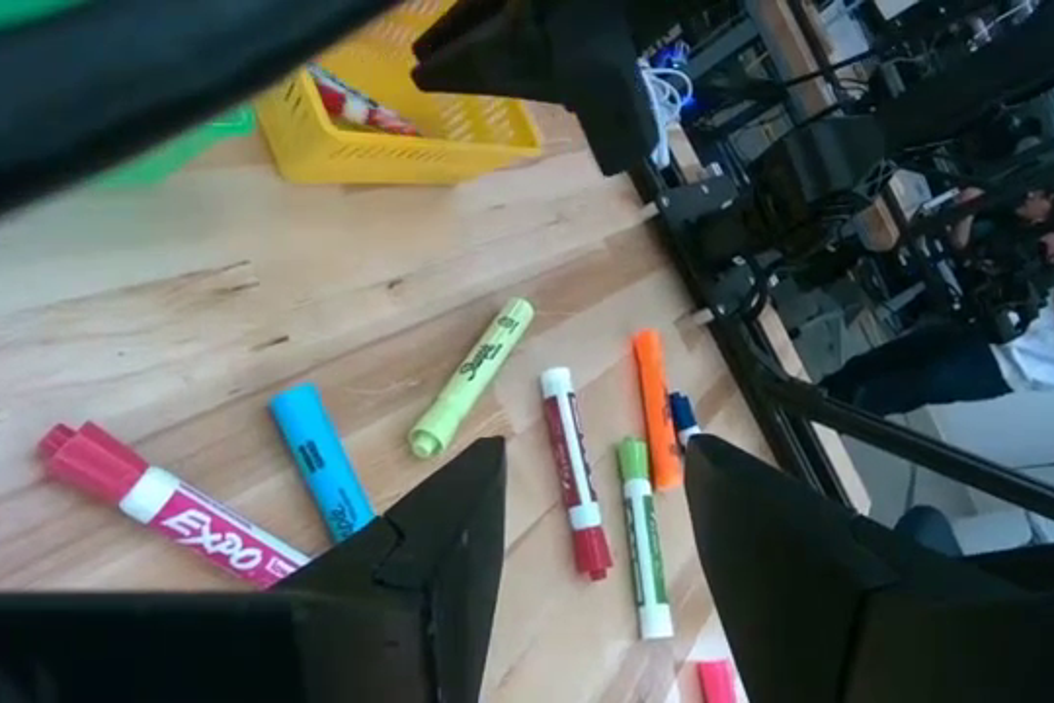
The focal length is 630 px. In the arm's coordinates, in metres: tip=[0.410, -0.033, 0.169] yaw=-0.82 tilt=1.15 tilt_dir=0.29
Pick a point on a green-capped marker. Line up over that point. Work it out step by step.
Green-capped marker: at (434, 430)
Where the gripper would land: (208, 622)
Offset right in the image ≈ 0.069 m
Offset up in the image ≈ 0.092 m
Image right, in the arm's axes = (cos(yaw), sin(yaw)) = (cos(-0.82), sin(-0.82)) = (0.682, -0.731)
Image up, in the arm's axes = (-sin(yaw), cos(yaw)) = (0.731, 0.682)
Move = offset right × image right + offset up × image up = 0.069 × (0.682, -0.731) + 0.092 × (0.731, 0.682) = (0.114, 0.012) m
New position = tip + move = (0.410, -0.033) + (0.114, 0.012) = (0.524, -0.021) m
Length of the move = √(0.114² + 0.012²) = 0.115 m
Lined up before moving (within 0.02 m)? 0.115 ≥ 0.02, so no
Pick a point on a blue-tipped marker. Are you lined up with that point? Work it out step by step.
Blue-tipped marker: at (309, 430)
Where the gripper would land: (208, 622)
Offset right in the image ≈ 0.011 m
Offset up in the image ≈ 0.070 m
Image right, in the arm's axes = (cos(yaw), sin(yaw)) = (cos(-0.82), sin(-0.82)) = (0.682, -0.731)
Image up, in the arm's axes = (-sin(yaw), cos(yaw)) = (0.731, 0.682)
Move = offset right × image right + offset up × image up = 0.011 × (0.682, -0.731) + 0.070 × (0.731, 0.682) = (0.059, 0.040) m
New position = tip + move = (0.410, -0.033) + (0.059, 0.040) = (0.469, 0.007) m
Length of the move = √(0.059² + 0.040²) = 0.071 m
Lined up (within 0.02 m)? 0.071 ≥ 0.02, so no
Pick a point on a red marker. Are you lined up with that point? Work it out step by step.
Red marker: at (594, 563)
Where the gripper would land: (208, 622)
Offset right in the image ≈ 0.186 m
Offset up in the image ≈ 0.057 m
Image right, in the arm's axes = (cos(yaw), sin(yaw)) = (cos(-0.82), sin(-0.82)) = (0.682, -0.731)
Image up, in the arm's axes = (-sin(yaw), cos(yaw)) = (0.731, 0.682)
Move = offset right × image right + offset up × image up = 0.186 × (0.682, -0.731) + 0.057 × (0.731, 0.682) = (0.169, -0.097) m
New position = tip + move = (0.410, -0.033) + (0.169, -0.097) = (0.579, -0.130) m
Length of the move = √(0.169² + (-0.097)²) = 0.195 m
Lined up (within 0.02 m)? 0.195 ≥ 0.02, so no
